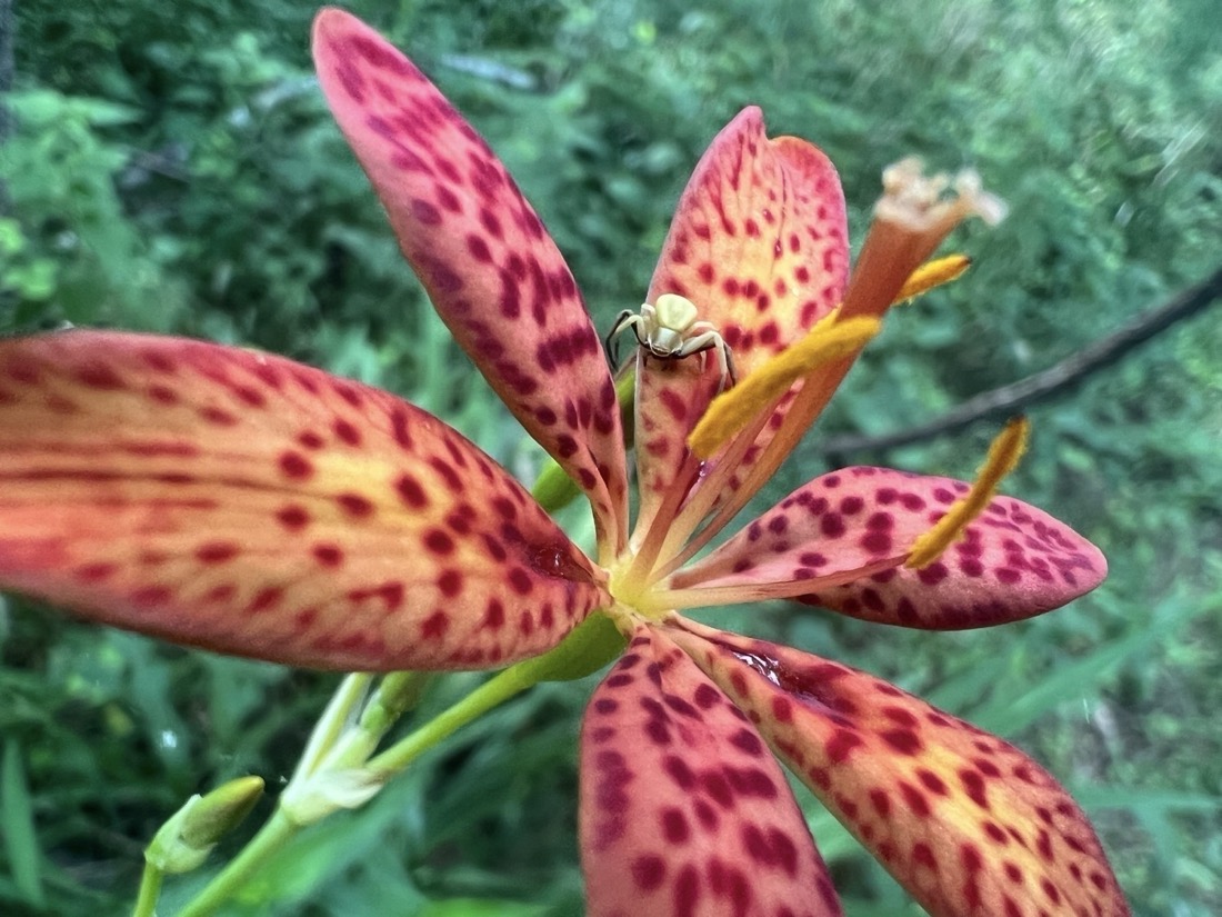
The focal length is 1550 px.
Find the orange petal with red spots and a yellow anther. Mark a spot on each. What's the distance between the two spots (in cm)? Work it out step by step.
Orange petal with red spots: pixel (479, 255), depth ≈ 7.6 cm
Yellow anther: pixel (777, 380), depth ≈ 7.4 cm
Offset in the image plane ≈ 1.6 cm
Depth offset = 7.6 - 7.4 = 0.2 cm
Straight-line distance = √(offset in the image plane² + depth offset²) = √(1.6² + 0.2²) = 1.6 cm
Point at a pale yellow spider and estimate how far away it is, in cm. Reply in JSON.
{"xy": [674, 332], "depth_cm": 8.6}
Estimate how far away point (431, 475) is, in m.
0.073
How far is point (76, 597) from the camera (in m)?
0.059
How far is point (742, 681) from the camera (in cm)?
8.3
